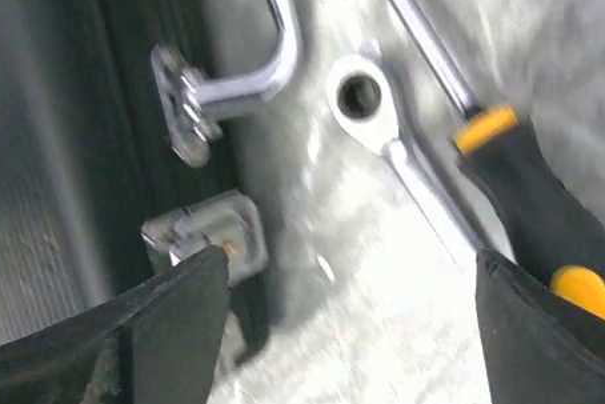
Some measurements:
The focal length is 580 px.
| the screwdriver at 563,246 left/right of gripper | right |
